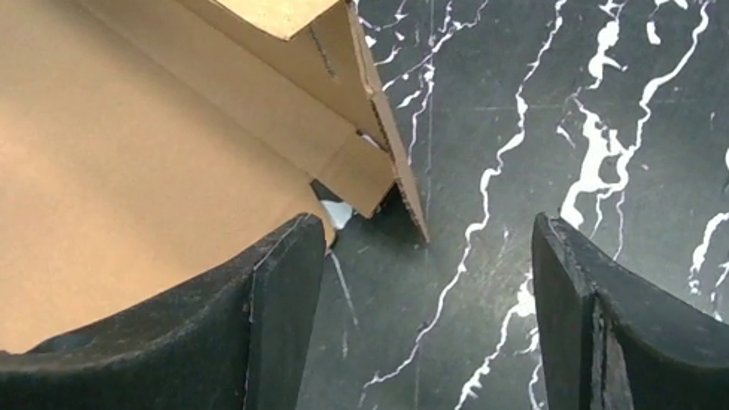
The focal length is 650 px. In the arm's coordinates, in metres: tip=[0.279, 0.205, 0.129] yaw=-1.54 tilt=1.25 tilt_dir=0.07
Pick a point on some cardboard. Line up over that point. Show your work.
Cardboard: at (102, 118)
Going straight down, the gripper lands at: (465, 302)
Error right in the image ~ -0.166 m
Error up in the image ~ 0.085 m
Image right, in the arm's axes = (cos(yaw), sin(yaw)) = (cos(-1.54), sin(-1.54)) = (0.031, -1.000)
Image up, in the arm's axes = (-sin(yaw), cos(yaw)) = (1.000, 0.031)
Move = error right * image right + error up * image up = -0.166 * (0.031, -1.000) + 0.085 * (1.000, 0.031) = (0.080, 0.169) m
Goal = tip + move = (0.279, 0.205) + (0.080, 0.169) = (0.359, 0.374) m
Length of the move = sqrt(0.080**2 + 0.169**2) = 0.187 m
Already lined up (within 0.02 m)? 0.187 >= 0.02, so no
